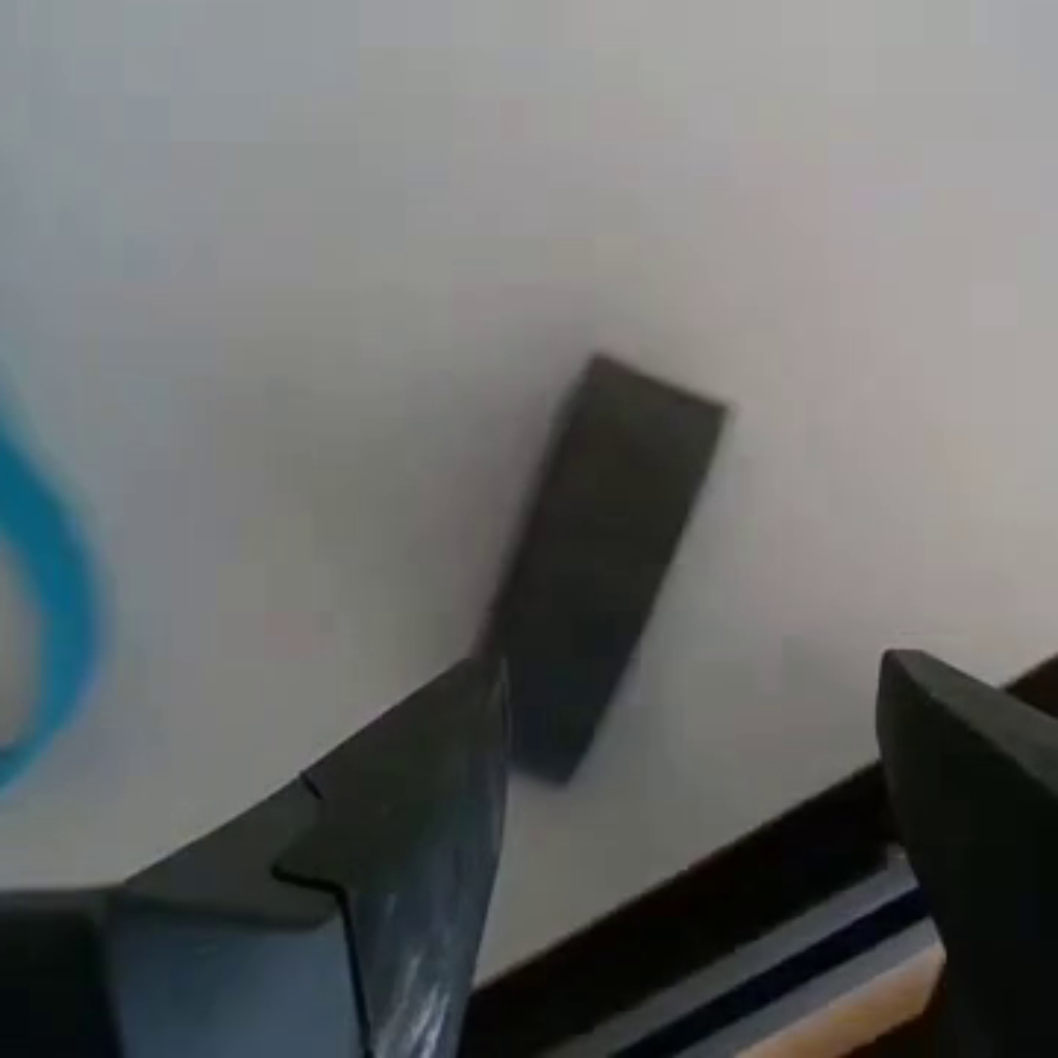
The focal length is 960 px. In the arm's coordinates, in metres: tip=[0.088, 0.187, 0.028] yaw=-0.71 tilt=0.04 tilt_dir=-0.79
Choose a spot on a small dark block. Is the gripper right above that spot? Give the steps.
Small dark block: pixel (609, 559)
Where the gripper would land: (676, 587)
Error right in the image ≈ -0.009 m
Error up in the image ≈ 0.004 m
Image right, in the arm's axes = (cos(yaw), sin(yaw)) = (cos(-0.71), sin(-0.71)) = (0.758, -0.652)
Image up, in the arm's axes = (-sin(yaw), cos(yaw)) = (0.652, 0.758)
Move = error right * image right + error up * image up = -0.009 * (0.758, -0.652) + 0.004 * (0.652, 0.758) = (-0.004, 0.009) m
Target = tip + move = (0.088, 0.187) + (-0.004, 0.009) = (0.084, 0.196) m
Length of the move = sqrt((-0.004)^2 + 0.009^2) = 0.010 m
Lined up (within 0.02 m)? 0.010 < 0.02, so yes
